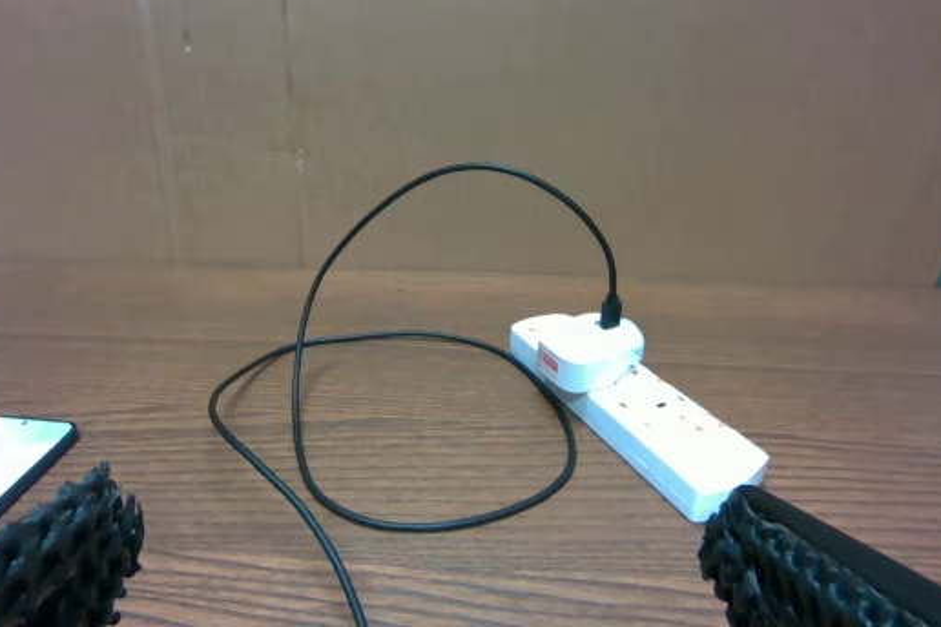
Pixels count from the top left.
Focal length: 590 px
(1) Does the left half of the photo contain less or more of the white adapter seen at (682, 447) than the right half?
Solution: less
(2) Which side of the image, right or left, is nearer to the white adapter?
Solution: right
